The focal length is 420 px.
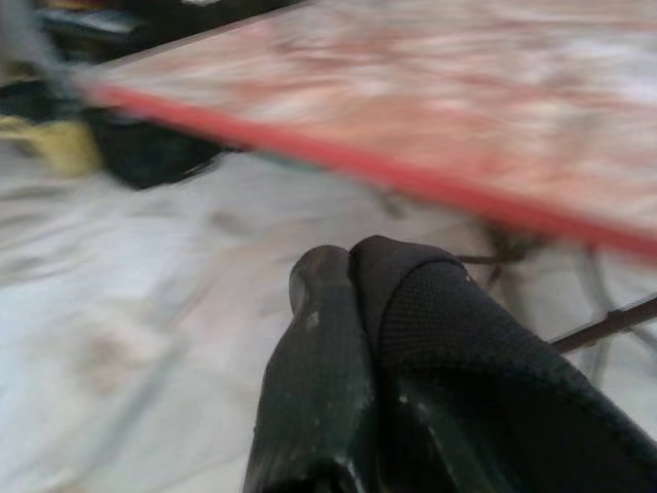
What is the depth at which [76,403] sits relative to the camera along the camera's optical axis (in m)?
0.921

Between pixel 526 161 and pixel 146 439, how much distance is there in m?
0.905

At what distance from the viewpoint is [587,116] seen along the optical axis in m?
0.278

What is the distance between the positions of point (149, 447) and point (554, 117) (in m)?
0.908

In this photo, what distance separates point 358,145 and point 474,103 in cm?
10.7

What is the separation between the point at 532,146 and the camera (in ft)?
0.809

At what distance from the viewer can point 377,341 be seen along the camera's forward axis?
0.067 metres

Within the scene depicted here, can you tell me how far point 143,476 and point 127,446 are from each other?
75 mm

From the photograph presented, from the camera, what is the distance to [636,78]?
0.333m

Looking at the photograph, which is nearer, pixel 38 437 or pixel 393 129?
pixel 393 129

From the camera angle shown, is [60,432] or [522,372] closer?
[522,372]

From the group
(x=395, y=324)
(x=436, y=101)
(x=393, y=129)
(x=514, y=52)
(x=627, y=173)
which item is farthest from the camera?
(x=514, y=52)

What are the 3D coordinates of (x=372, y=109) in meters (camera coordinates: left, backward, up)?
(-0.027, -0.294, 0.095)

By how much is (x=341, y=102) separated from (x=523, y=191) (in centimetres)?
15.1

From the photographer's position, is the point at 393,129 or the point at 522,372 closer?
the point at 522,372

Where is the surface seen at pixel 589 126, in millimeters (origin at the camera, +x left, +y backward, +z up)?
(-163, -266, 75)

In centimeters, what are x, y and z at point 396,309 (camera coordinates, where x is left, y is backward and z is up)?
(-1.0, -6.7, -1.0)

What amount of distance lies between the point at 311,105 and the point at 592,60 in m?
0.268

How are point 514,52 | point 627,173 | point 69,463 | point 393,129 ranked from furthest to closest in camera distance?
1. point 69,463
2. point 514,52
3. point 393,129
4. point 627,173

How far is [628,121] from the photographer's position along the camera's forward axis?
27.0 cm

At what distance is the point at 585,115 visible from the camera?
0.280 metres

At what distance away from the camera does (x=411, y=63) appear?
37.5cm

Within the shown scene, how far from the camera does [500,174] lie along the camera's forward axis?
0.223m
